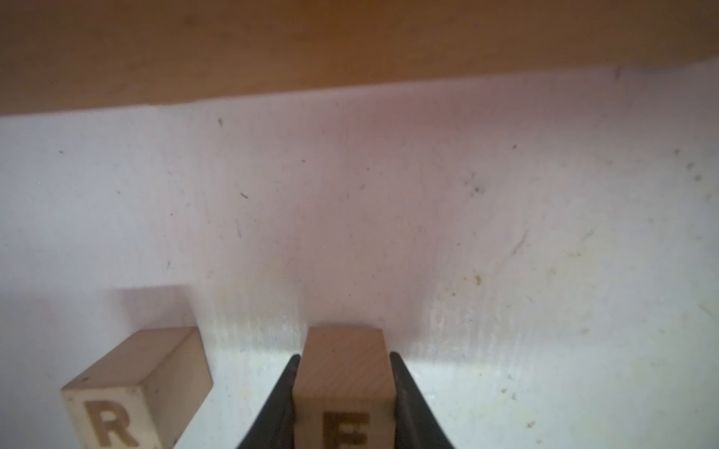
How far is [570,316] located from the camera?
98 millimetres

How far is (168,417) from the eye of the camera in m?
0.090

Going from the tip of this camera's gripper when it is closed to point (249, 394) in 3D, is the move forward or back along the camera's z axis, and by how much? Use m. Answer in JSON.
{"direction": "forward", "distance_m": 0.021}

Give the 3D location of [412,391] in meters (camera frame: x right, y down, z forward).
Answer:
(0.018, 0.046, 0.073)

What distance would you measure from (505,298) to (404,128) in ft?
0.239

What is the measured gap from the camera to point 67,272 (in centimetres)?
10.7

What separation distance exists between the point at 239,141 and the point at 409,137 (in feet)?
0.201

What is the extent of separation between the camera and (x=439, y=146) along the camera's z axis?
0.088m

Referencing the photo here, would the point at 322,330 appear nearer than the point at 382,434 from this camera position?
No

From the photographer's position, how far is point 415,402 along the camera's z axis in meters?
0.069

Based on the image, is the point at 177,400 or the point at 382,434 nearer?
the point at 382,434

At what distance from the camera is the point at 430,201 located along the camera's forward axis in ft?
0.304

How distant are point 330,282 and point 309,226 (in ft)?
0.076

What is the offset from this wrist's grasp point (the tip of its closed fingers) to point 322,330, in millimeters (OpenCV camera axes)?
(-11, -10, 7)

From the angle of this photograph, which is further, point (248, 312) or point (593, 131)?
point (248, 312)

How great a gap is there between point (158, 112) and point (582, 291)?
0.170 meters

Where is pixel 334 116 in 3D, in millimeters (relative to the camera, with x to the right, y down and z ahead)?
(-5, -35, 89)

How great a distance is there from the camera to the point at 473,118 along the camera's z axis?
0.086 metres

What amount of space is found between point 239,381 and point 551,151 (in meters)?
0.153

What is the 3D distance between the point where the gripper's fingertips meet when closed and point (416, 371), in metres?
0.033

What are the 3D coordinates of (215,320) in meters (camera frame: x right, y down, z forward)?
(-0.058, 0.039, 0.109)

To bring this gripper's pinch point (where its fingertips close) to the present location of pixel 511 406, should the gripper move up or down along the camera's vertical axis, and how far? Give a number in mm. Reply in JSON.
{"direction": "down", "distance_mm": 23}

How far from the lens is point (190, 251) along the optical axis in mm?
102

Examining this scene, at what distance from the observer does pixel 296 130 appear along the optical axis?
90mm

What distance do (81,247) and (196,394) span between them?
7.4 centimetres
